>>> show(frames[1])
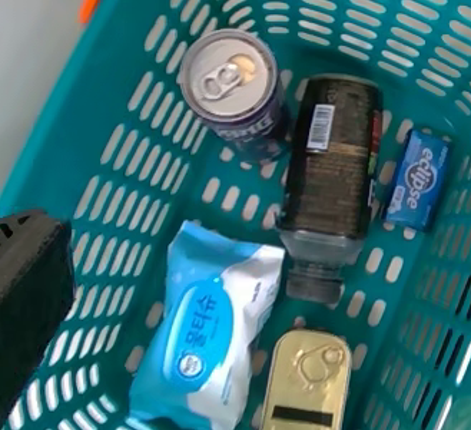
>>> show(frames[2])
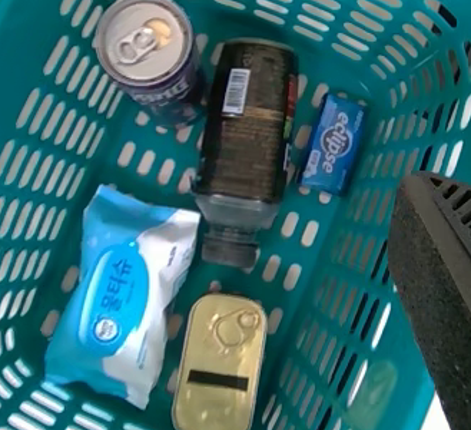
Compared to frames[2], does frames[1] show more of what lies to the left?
yes

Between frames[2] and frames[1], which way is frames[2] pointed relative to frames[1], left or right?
right

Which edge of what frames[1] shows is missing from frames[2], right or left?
left

